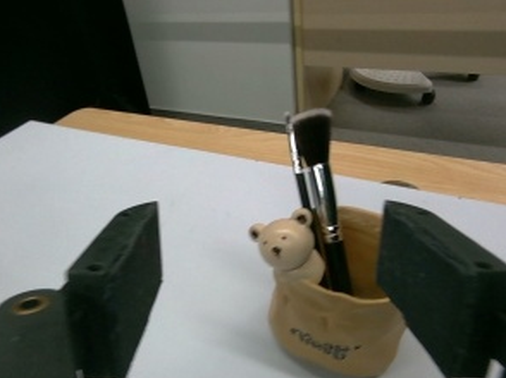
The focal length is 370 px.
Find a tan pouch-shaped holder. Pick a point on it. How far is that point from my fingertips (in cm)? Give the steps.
Where the fingertips would meet: pixel (267, 233), depth: about 11.2 cm
Tan pouch-shaped holder: pixel (339, 329), depth: about 18.8 cm
Ahead = object depth - fingertip depth = 18.8 - 11.2 = 7.6 cm
Right of the fingertips: about 4.2 cm
Down from the fingertips: about 5.4 cm
Straight-line distance = sqrt(ahead^2 + right^2 + down^2) = sqrt(7.6^2 + 4.2^2 + 5.4^2) = 10.2 cm
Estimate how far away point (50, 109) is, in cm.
143.3
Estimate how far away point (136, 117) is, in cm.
59.7
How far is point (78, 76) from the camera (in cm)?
148.7
